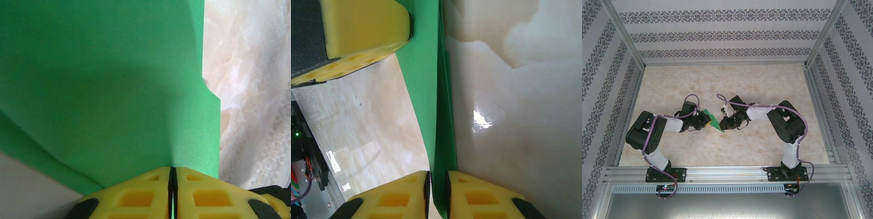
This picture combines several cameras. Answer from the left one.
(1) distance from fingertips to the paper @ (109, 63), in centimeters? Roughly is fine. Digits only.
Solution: 6
